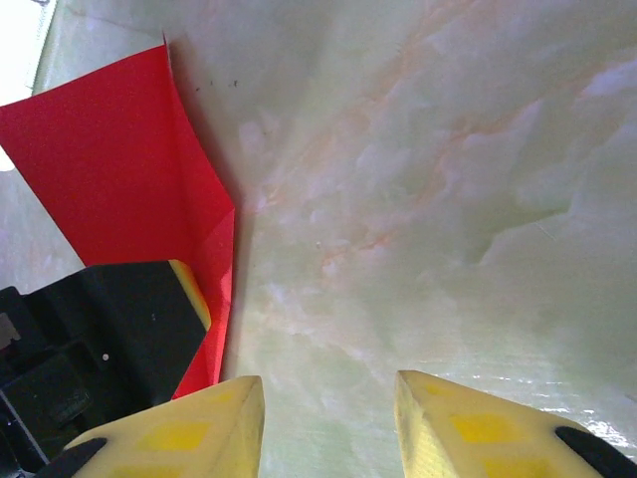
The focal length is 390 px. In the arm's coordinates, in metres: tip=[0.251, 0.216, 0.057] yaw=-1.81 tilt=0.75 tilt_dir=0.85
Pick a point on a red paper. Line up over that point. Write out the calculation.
Red paper: at (105, 146)
Where the gripper would land: (417, 335)
Offset right in the image ≈ -0.140 m
Offset up in the image ≈ 0.073 m
Image right, in the arm's axes = (cos(yaw), sin(yaw)) = (cos(-1.81), sin(-1.81)) = (-0.237, -0.972)
Image up, in the arm's axes = (-sin(yaw), cos(yaw)) = (0.972, -0.237)
Move = offset right × image right + offset up × image up = -0.140 × (-0.237, -0.972) + 0.073 × (0.972, -0.237) = (0.104, 0.119) m
Target = tip + move = (0.251, 0.216) + (0.104, 0.119) = (0.355, 0.335) m
Distance to move = √(0.104² + 0.119²) = 0.158 m
Lined up before moving (within 0.02 m)? 0.158 ≥ 0.02, so no
